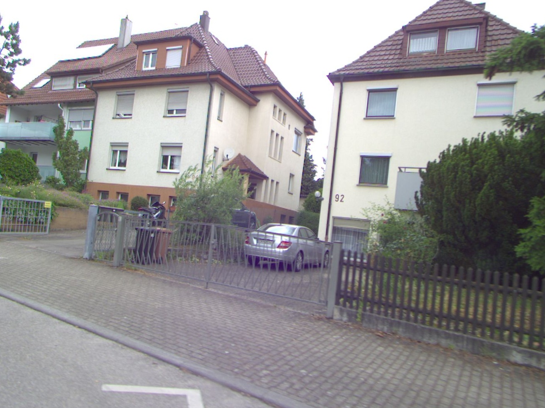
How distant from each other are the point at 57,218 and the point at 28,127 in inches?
621

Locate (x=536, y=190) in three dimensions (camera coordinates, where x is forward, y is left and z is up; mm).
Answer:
(8957, -5503, 264)

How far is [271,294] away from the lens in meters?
7.45

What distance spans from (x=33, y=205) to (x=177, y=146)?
888 centimetres

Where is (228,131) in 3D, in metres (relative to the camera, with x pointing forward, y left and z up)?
(22.36, 2.44, 3.78)

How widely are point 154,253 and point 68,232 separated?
624 centimetres

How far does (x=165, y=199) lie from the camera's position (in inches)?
840

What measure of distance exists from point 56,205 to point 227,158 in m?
9.14

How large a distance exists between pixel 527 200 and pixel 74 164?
2202 centimetres

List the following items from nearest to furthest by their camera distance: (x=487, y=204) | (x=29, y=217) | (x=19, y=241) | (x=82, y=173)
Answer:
(x=487, y=204)
(x=19, y=241)
(x=29, y=217)
(x=82, y=173)

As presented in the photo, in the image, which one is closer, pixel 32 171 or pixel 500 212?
pixel 500 212

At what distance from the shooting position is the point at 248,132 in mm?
24246

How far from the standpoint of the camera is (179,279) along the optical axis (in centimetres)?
879

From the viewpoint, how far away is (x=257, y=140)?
23957mm

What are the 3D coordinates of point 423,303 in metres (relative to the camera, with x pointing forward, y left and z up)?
(7.17, -2.58, -1.65)

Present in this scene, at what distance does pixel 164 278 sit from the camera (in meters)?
8.73

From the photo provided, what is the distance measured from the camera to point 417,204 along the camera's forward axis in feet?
43.2

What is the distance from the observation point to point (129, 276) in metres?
8.28

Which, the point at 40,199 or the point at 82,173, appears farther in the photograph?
the point at 82,173

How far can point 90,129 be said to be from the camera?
26.1 m

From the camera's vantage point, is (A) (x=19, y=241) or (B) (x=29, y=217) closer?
(A) (x=19, y=241)

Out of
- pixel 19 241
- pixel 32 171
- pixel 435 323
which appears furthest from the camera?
pixel 32 171

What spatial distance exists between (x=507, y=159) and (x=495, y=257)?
205cm
